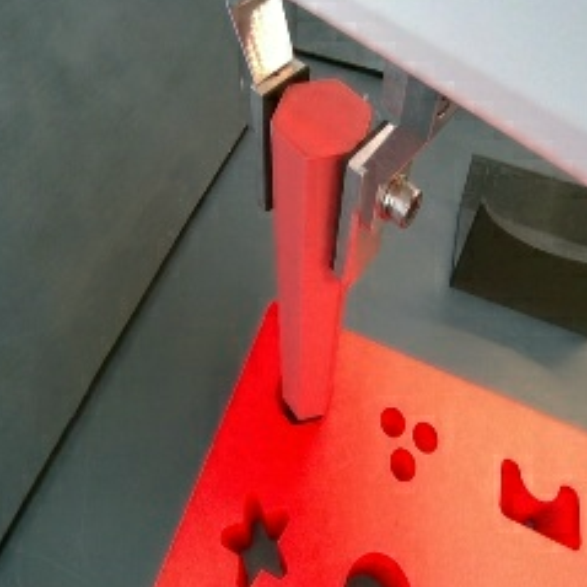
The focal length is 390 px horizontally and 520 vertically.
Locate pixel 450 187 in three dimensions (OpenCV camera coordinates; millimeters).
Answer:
(166, -84, 407)

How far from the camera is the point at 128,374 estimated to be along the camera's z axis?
30.3 centimetres

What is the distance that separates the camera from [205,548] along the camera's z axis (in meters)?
0.200

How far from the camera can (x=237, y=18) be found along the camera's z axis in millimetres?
118

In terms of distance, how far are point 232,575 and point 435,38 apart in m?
0.198

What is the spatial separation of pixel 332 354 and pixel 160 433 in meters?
0.159

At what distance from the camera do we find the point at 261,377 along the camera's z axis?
0.815 feet

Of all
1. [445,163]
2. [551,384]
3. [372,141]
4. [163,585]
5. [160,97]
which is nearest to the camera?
[372,141]

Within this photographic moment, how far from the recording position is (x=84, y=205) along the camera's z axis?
12.04 inches

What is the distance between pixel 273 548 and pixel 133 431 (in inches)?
4.81

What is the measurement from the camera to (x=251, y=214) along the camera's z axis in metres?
0.387

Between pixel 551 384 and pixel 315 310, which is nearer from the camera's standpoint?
pixel 315 310

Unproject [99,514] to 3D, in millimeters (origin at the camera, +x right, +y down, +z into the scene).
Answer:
(-131, 112, 254)

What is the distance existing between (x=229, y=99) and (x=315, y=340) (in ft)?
1.106

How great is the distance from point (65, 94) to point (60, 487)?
0.744 ft

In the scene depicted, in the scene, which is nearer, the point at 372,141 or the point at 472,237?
the point at 372,141

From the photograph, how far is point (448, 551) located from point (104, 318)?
268 mm

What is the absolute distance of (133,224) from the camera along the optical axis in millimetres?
335

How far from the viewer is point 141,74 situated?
36.1 centimetres

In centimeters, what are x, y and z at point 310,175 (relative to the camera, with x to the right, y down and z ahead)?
(0.5, -2.6, 11.4)

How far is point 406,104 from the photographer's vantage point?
0.104 meters

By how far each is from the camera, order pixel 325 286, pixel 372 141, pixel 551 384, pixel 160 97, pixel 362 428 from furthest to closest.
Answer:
pixel 160 97 > pixel 551 384 > pixel 362 428 > pixel 325 286 > pixel 372 141

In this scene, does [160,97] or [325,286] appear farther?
[160,97]
